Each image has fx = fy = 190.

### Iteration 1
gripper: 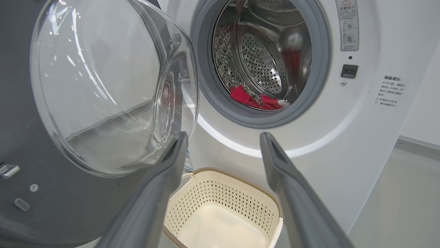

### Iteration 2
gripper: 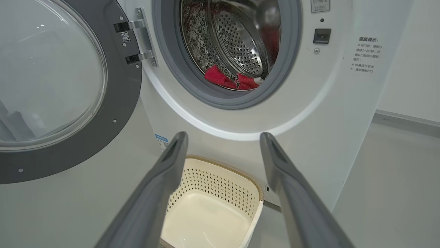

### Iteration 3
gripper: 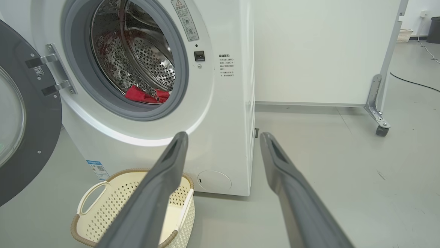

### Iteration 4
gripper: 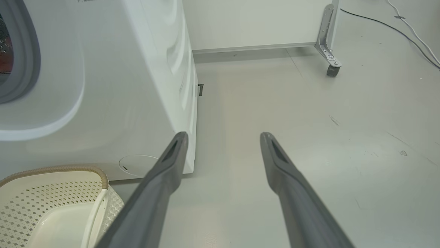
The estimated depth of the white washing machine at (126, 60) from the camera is 22.4 centimeters.
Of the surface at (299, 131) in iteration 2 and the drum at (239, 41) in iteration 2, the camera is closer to the surface at (299, 131) in iteration 2.
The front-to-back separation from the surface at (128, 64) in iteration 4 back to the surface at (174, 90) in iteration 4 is 11.6 centimeters.
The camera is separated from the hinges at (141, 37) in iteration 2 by 42.0 centimeters.
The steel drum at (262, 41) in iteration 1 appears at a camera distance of 69.2 centimeters.
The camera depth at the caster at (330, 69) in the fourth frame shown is 72.7 centimeters.
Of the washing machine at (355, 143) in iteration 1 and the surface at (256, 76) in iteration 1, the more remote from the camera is the surface at (256, 76) in iteration 1.
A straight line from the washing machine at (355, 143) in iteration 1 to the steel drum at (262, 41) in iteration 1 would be 51.0 centimeters long.
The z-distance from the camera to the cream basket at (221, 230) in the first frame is 53.5 centimeters.
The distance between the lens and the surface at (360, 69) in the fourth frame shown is 76.8 centimeters.
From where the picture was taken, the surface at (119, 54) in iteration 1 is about 21.6 centimeters away.
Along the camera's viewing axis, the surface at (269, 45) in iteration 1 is 68.7 centimeters out.
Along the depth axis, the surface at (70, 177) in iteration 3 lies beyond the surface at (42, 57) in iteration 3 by 34.1 centimeters.
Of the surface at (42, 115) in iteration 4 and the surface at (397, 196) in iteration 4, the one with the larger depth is the surface at (397, 196) in iteration 4.
